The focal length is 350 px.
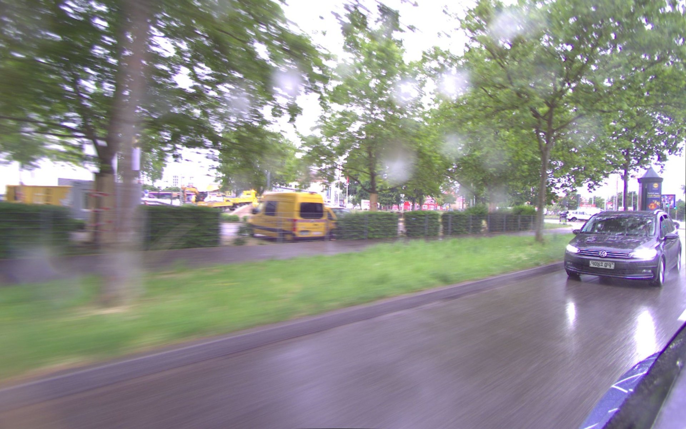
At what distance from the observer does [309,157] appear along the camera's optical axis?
836 inches

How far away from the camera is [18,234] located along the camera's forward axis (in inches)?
383

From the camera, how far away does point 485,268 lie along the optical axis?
806cm

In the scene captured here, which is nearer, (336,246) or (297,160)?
(336,246)

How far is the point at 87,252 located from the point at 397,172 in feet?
60.1

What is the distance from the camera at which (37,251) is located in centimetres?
997

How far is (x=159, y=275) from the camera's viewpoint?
7.85 m

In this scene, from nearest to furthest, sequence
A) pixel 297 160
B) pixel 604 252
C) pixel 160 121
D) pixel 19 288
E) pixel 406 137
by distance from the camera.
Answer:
pixel 19 288 < pixel 604 252 < pixel 160 121 < pixel 406 137 < pixel 297 160

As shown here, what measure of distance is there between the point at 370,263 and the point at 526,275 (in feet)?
12.4

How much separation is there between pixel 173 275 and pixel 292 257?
339 cm

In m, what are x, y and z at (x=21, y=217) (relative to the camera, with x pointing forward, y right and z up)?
(9.84, -8.79, -0.19)

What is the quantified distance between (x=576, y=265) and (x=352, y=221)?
10.4 metres

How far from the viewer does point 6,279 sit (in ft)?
24.1

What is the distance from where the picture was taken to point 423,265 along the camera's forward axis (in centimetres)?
774

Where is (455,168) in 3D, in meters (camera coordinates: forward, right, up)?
(29.46, 9.72, 3.31)

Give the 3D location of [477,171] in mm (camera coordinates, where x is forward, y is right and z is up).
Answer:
(29485, 11527, 3156)

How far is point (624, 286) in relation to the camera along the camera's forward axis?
293 inches

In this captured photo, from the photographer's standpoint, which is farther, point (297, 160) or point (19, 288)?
point (297, 160)

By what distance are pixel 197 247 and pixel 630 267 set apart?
12.4m

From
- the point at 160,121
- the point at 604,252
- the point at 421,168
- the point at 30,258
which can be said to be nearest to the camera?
the point at 604,252

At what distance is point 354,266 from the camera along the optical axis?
8.56 meters

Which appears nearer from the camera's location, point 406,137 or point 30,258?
point 30,258

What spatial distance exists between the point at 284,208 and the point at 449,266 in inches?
431
